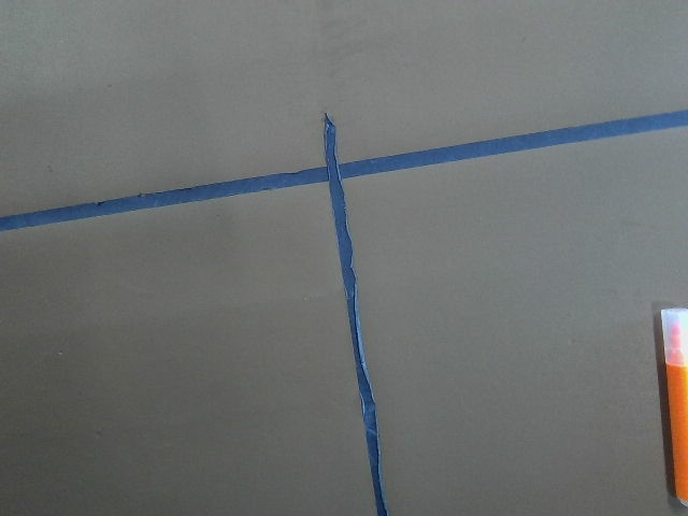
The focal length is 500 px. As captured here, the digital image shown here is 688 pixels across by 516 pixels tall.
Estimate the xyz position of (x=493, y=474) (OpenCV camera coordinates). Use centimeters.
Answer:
(10.3, 14.8, 34.6)

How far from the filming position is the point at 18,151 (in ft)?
1.147

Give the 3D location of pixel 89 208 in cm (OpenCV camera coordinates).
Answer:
(-17.8, -3.7, 35.0)

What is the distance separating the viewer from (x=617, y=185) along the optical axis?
0.328 meters

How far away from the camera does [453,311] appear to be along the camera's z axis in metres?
0.340

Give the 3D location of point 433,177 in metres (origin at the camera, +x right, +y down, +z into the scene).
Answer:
(0.060, -0.056, 0.335)

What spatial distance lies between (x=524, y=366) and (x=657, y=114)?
0.186m

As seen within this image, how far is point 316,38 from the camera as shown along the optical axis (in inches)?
13.10

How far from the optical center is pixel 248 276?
346 millimetres

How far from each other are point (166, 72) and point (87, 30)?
0.062 meters

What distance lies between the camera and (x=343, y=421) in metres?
0.350

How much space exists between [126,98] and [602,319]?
35.6 cm

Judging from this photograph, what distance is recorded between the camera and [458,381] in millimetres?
343

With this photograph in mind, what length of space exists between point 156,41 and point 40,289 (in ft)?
0.632

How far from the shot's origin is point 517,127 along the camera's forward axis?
0.329 m

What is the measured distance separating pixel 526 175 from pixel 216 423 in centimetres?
27.3

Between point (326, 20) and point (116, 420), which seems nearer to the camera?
point (326, 20)

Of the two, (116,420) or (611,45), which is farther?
(116,420)

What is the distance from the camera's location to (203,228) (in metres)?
0.346

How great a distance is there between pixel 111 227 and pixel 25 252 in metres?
0.066
